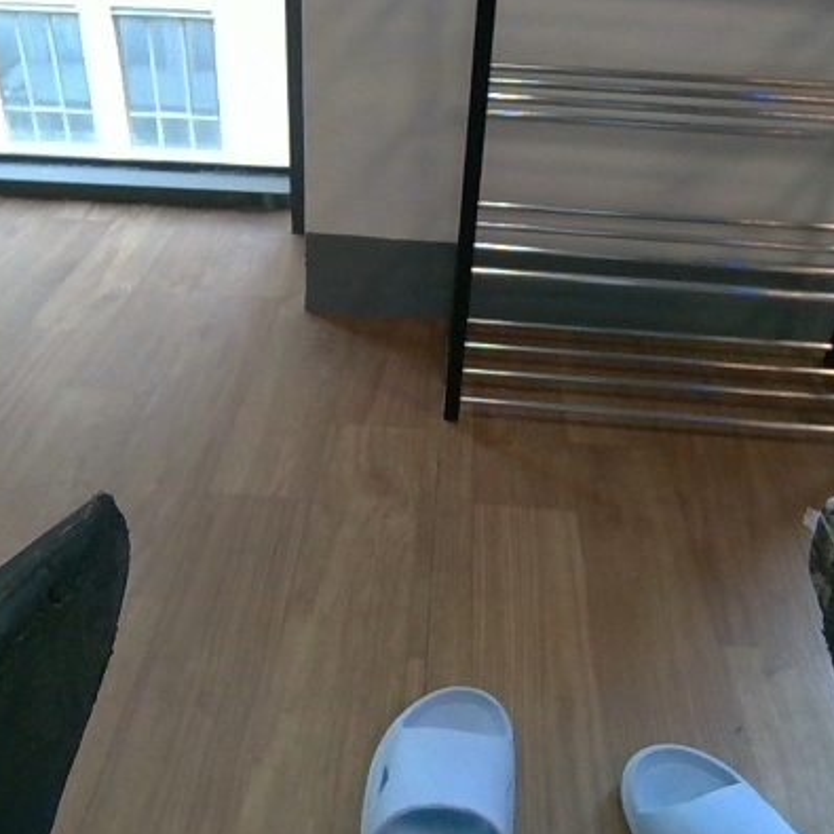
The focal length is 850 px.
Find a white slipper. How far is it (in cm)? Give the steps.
Pixel: (440, 778)
Endpoints: (372, 764), (514, 764)
Apparent size = 514 − 372 = 142 px
Actual size ≈ 10.0 cm
Depth = focal length × actual size / apparent size = 850 × 10.0 / 142 = 59.9 cm
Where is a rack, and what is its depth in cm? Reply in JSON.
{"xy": [539, 366], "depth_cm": 102.6}
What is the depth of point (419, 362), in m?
1.029
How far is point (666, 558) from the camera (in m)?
0.773
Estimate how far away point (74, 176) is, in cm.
149.6
